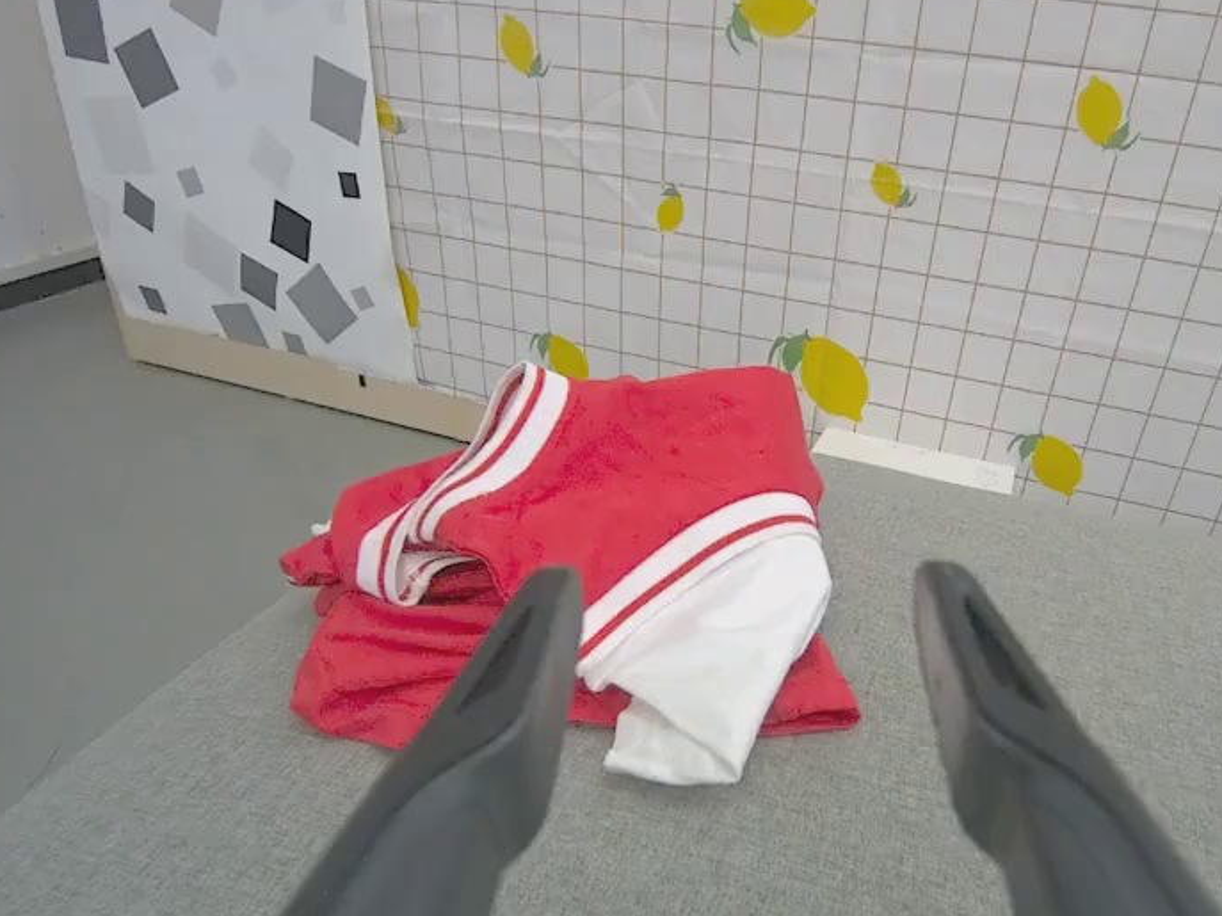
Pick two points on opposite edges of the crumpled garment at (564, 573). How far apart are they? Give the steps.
Physical size ≈ 21.3 cm
Edges: (283, 569), (831, 577)
Size in pixels = √((831 − 283)² + (577 − 569)²) = 548 px
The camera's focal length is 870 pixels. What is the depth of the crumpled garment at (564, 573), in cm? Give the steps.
Depth = focal length × physical size / size in pixels = 870 × 21.3 / 548 = 33.8 cm
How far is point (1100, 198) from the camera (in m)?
0.809
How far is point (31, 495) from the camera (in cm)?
111.2
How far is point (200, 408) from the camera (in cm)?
131.9
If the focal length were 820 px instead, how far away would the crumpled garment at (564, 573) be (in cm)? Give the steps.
Depth = focal length × physical size / size in pixels = 820 × 21.3 / 548 = 31.9 cm
